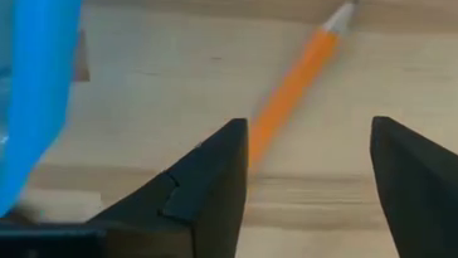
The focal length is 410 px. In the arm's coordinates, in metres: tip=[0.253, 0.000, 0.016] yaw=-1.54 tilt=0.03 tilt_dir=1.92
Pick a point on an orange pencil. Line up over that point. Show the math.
Orange pencil: at (298, 81)
Going straight down, the gripper lands at: (314, 96)
Error right in the picture: about -0.005 m
Error up in the picture: about 0.005 m
Picture right, in the arm's axes = (cos(yaw), sin(yaw)) = (cos(-1.54), sin(-1.54)) = (0.031, -1.000)
Picture up, in the arm's axes = (-sin(yaw), cos(yaw)) = (1.000, 0.031)
Move = error right * picture right + error up * picture up = -0.005 * (0.031, -1.000) + 0.005 * (1.000, 0.031) = (0.005, 0.005) m
Goal = tip + move = (0.253, 0.000) + (0.005, 0.005) = (0.258, 0.005) m
Distance to move = sqrt(0.005^2 + 0.005^2) = 0.007 m
Lined up to begin with (within 0.02 m)? 0.007 < 0.02, so yes
